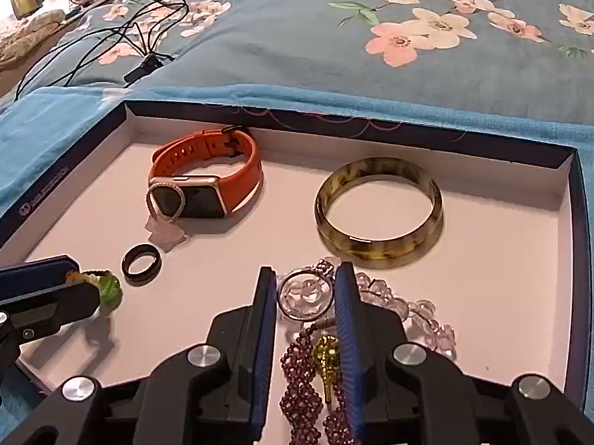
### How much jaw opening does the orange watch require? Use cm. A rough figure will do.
6 cm.

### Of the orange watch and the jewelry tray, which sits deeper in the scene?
The orange watch.

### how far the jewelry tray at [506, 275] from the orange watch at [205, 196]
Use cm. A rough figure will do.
15 cm.

